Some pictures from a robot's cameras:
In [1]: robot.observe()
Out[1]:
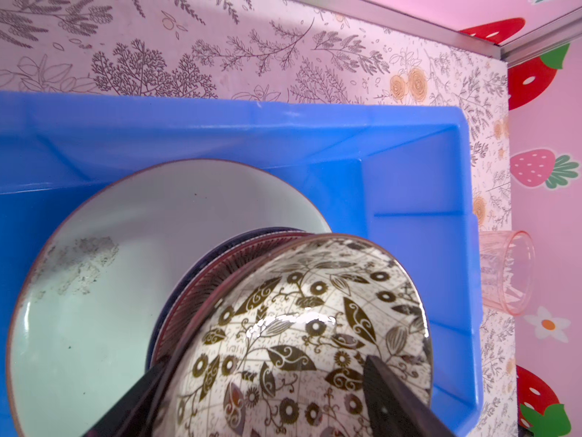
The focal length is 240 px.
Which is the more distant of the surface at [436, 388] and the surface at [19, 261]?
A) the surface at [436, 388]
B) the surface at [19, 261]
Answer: A) the surface at [436, 388]
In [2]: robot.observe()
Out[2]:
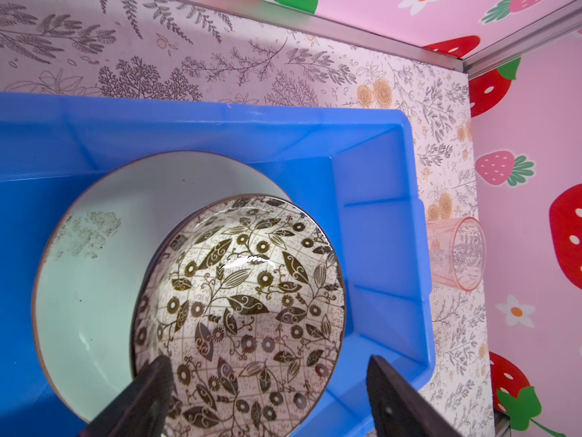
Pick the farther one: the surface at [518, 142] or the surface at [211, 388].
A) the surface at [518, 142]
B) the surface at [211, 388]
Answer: A) the surface at [518, 142]
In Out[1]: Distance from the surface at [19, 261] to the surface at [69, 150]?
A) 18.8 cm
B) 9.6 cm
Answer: B) 9.6 cm
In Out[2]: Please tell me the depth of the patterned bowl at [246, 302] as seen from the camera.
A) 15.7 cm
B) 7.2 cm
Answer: A) 15.7 cm
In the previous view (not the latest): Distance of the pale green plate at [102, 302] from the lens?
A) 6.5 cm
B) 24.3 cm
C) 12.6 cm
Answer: C) 12.6 cm
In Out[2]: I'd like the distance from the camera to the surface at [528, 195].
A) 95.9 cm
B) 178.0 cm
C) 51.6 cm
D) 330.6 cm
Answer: C) 51.6 cm
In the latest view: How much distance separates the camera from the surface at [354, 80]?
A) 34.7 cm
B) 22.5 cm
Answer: A) 34.7 cm
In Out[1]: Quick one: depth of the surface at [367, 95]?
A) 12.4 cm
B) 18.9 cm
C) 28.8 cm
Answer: C) 28.8 cm
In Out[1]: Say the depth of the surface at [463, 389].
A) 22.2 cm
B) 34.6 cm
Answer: A) 22.2 cm
